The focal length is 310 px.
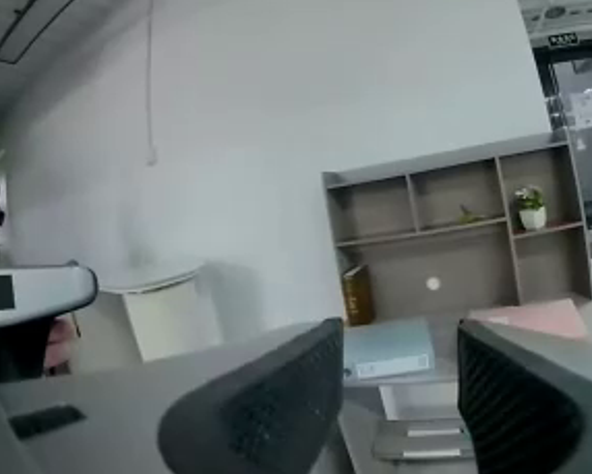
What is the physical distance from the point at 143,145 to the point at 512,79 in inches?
75.73

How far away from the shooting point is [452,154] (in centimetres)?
98.9

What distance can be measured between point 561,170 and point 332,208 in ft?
2.774

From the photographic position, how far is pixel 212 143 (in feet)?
5.043

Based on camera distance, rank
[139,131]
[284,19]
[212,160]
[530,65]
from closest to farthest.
[530,65]
[284,19]
[212,160]
[139,131]

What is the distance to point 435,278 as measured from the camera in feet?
3.613

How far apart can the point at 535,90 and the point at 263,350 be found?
1.229 m

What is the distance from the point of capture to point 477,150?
94.5 centimetres

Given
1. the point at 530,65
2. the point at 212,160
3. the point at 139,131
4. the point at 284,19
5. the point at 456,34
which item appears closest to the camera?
the point at 530,65

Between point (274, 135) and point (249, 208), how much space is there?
0.346 meters

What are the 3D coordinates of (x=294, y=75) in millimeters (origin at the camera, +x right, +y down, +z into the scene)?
(-34, -692, 1271)

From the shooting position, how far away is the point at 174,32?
1.622 metres

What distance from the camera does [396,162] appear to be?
109.2 cm

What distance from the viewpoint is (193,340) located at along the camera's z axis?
4.396 feet

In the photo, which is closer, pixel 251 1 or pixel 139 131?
pixel 251 1

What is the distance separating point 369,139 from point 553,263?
2.788ft

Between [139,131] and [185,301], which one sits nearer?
[185,301]

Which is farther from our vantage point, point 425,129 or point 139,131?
point 139,131

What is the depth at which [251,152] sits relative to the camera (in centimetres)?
142.7

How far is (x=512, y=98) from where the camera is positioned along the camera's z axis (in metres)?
0.856

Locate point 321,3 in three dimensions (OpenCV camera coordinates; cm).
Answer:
(5.4, -102.3, 116.3)

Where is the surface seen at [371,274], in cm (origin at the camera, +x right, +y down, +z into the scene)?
(28.9, 15.2, 122.1)

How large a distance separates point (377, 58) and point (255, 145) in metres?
0.661
